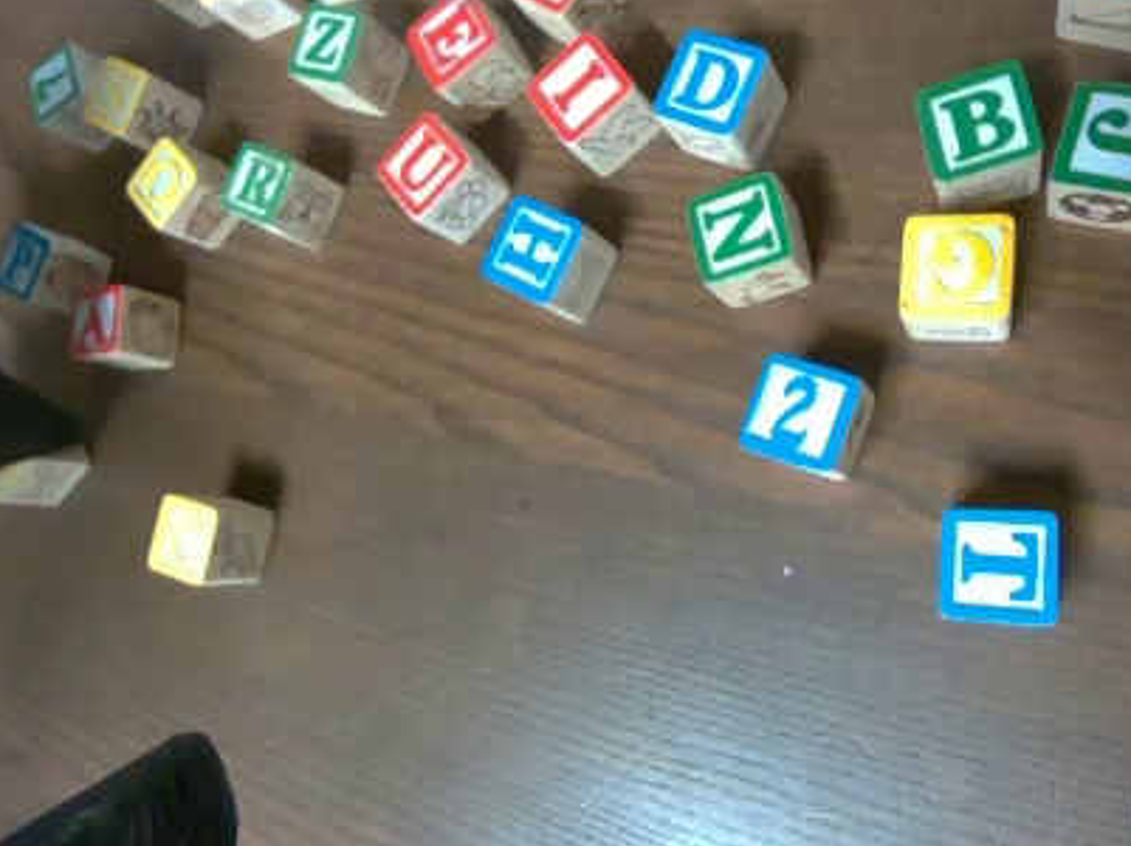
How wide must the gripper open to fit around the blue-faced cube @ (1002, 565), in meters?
0.031
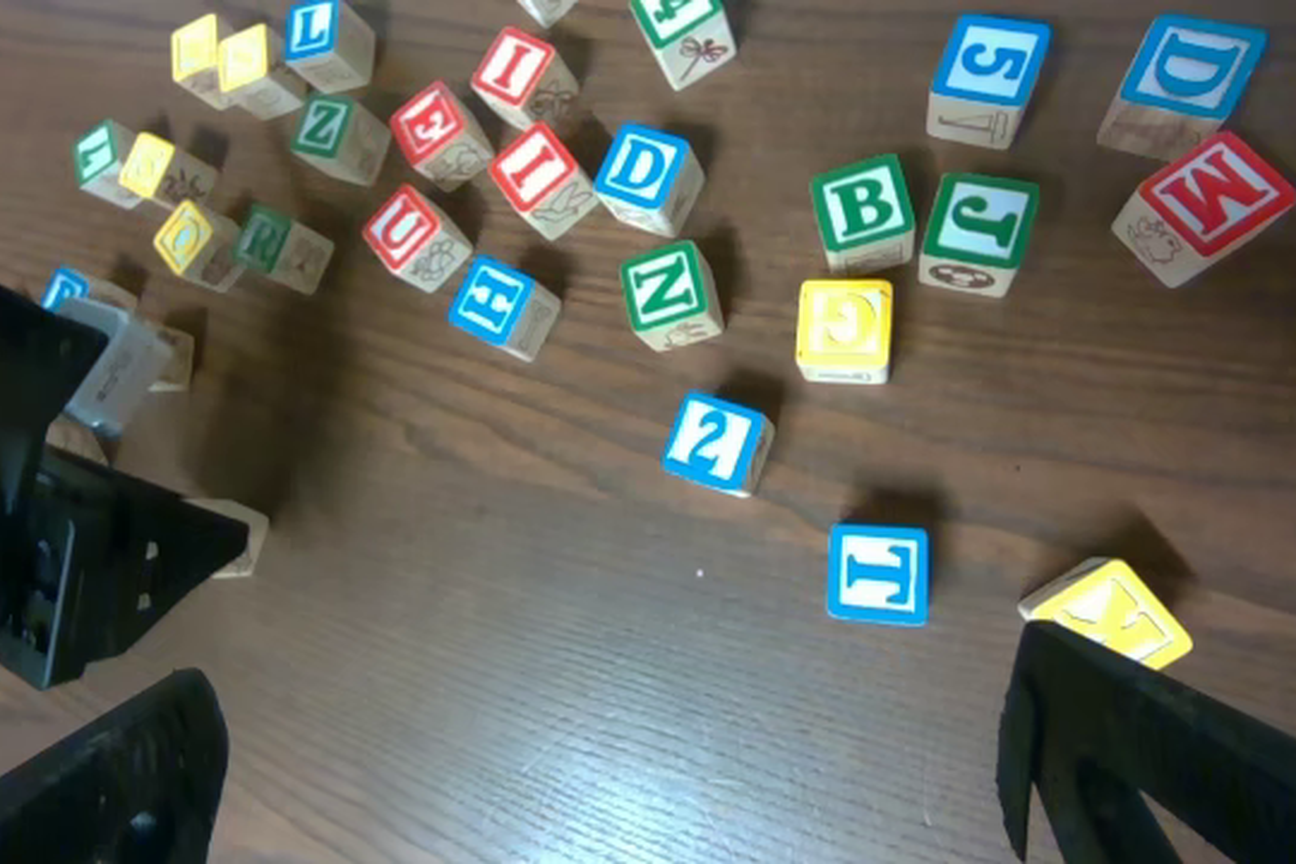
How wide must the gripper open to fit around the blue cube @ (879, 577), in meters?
0.031
